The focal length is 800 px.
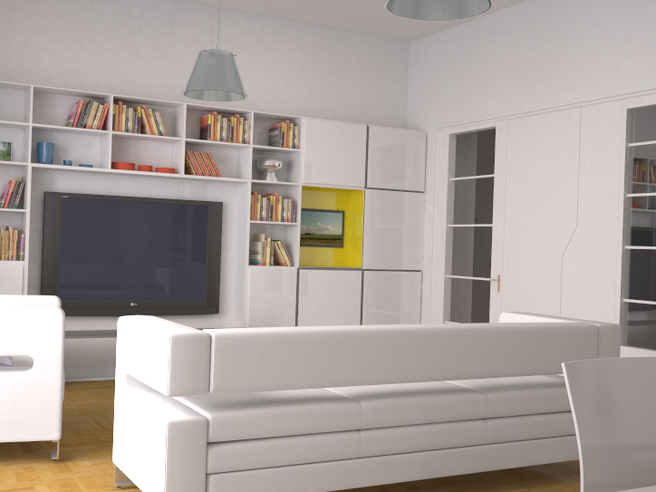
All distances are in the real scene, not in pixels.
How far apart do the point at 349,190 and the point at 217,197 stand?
4.73ft

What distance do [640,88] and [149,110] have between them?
4.07 meters

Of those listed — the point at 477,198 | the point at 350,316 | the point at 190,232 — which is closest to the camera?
the point at 190,232

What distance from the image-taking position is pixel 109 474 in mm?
4138

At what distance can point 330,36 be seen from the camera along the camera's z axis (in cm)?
839

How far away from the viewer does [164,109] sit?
742 cm

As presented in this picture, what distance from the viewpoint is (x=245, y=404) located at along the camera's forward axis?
11.5ft

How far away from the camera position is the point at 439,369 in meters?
3.90

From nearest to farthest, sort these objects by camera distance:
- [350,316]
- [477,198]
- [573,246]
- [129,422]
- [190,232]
[129,422], [573,246], [190,232], [350,316], [477,198]

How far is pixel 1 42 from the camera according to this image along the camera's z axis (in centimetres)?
678

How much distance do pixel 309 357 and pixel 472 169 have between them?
5.53 meters

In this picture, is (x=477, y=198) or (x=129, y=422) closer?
(x=129, y=422)

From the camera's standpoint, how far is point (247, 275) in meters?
7.56

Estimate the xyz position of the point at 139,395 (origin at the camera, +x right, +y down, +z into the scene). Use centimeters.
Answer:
(-88, 70, 371)

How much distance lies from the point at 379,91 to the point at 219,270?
2.69 metres

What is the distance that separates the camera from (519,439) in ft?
13.7

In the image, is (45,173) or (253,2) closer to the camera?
(45,173)

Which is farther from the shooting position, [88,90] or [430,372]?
[88,90]

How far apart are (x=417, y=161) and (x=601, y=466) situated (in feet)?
21.2

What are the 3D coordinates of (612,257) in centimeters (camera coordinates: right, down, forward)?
(223, 9, 642)

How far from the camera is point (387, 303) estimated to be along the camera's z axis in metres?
8.33

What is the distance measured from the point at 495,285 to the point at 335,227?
5.79ft

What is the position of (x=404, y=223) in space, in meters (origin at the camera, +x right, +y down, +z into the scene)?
(0.80, -0.24, 8.42)
